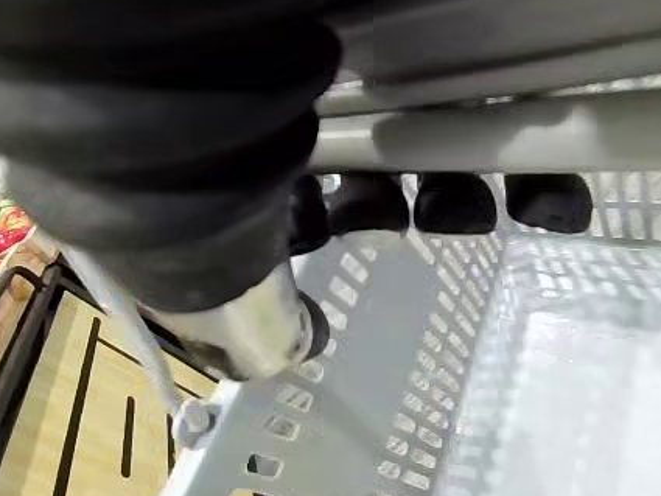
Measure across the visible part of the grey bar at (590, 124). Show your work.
True size ~ 1.1 cm
Opposite edges: (590, 97), (591, 170)
Size in the image = sqrt((591 - 590)**2 + (170 - 97)**2) = 73 px
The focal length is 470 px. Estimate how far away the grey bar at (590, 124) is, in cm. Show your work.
Depth = focal length * true size / size in the image = 470 * 1.1 / 73 = 7.1 cm
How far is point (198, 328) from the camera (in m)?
0.080
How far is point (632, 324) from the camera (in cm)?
30.4
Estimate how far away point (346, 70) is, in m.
0.083
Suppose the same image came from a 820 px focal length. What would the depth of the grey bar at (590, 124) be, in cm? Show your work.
Depth = focal length * true size / size in the image = 820 * 1.1 / 73 = 12.4 cm
